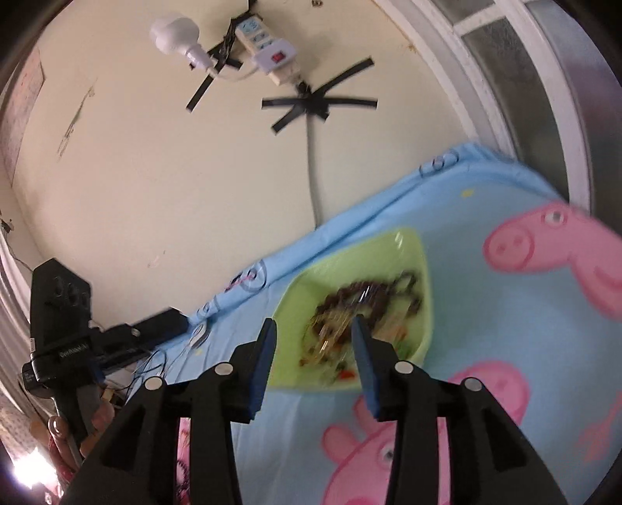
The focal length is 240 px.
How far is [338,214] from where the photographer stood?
0.43 m

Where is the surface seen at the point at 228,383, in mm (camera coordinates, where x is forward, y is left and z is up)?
(70, 28, -40)

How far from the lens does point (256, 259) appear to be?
505mm

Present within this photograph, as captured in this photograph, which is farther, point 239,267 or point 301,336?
point 239,267

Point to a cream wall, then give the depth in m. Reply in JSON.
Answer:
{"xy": [175, 175], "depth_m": 0.412}

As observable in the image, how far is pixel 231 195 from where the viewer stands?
1.437 ft

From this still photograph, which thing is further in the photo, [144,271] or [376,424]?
[144,271]

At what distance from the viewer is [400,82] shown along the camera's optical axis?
1.064ft

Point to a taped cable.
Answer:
[310,166]

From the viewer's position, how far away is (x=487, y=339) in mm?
139

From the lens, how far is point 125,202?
43.3 cm

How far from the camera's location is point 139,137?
14.24 inches

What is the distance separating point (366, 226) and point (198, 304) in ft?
1.49

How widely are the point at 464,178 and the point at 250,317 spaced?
44.5cm

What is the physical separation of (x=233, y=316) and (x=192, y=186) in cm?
28.6

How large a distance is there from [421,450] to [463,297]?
180 mm

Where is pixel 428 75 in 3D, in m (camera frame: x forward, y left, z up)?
(0.309, -0.222, 0.364)

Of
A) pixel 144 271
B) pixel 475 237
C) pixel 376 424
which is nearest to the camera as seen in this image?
pixel 376 424

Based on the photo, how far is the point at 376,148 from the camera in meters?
0.39
